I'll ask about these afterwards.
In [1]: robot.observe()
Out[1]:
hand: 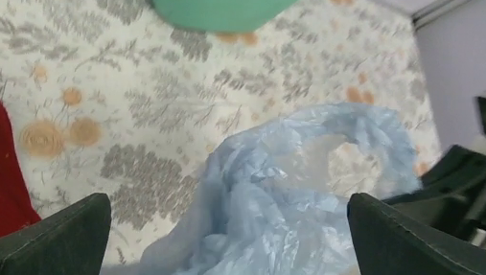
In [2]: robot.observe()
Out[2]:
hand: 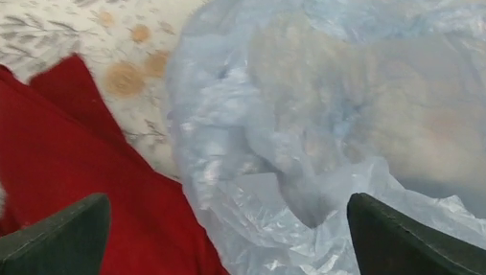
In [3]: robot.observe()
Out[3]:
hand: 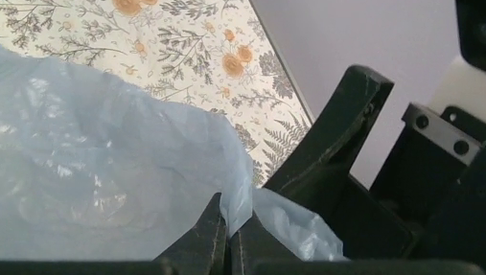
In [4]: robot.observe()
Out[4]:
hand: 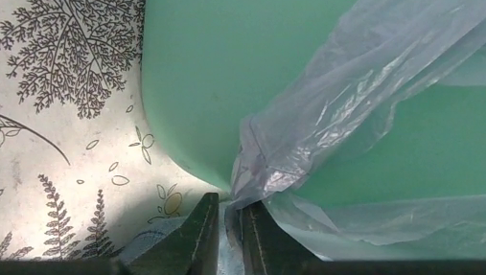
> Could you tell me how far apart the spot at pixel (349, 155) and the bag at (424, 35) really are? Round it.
~2 inches
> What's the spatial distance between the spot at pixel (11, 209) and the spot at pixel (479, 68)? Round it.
~6 inches
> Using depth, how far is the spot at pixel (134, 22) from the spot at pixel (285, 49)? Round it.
~2 inches
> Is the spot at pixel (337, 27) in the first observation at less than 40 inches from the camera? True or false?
true
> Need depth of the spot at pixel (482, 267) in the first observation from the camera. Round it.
~3 inches
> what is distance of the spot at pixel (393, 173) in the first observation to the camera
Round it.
~13 inches
